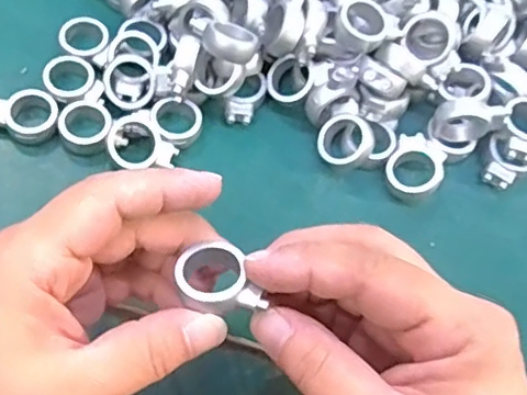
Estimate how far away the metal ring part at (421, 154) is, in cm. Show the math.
Endpoints: (416, 134), (416, 201)
True span ≈ 3.3 cm
Span in pixels = 201 - 134 = 67 px
Focal length ≈ 630 px
Depth = focal length · true span / span in pixels = 630 · 3.3 / 67 = 31.0 cm
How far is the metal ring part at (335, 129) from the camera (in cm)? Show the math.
Endpoints: (316, 140), (374, 140)
True span ≈ 2.9 cm
Span in pixels = 374 - 316 = 58 px
Depth = focal length · true span / span in pixels = 630 · 2.9 / 58 = 31.5 cm
